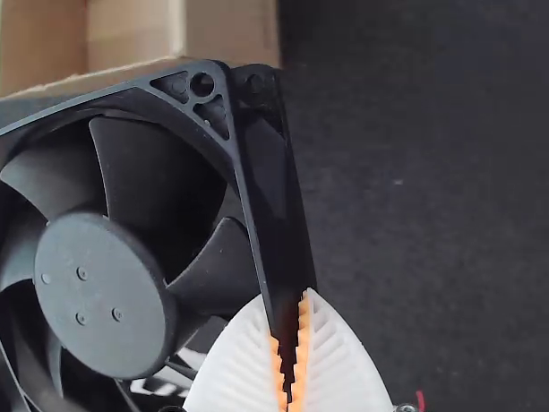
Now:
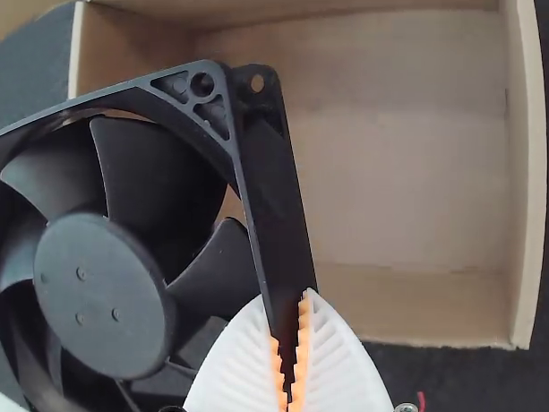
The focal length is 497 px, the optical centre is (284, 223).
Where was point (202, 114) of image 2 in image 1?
moved
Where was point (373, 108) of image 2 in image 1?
out of view
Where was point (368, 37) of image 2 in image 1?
out of view
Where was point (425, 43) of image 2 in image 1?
out of view
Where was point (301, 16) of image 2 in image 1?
out of view
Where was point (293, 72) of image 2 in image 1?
out of view
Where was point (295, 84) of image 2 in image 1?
out of view
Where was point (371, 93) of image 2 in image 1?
out of view
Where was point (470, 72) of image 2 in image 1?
out of view
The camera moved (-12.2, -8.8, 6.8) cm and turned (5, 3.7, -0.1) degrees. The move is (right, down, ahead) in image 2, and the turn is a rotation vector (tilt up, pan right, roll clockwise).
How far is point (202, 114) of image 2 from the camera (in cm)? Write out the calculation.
Match in image 1: it moved, so can't triangulate
Depth by eye ≈ 11.3 cm
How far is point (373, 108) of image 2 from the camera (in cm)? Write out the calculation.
Match in image 1: out of view, so can't triangulate
Depth by eye ≈ 22.0 cm
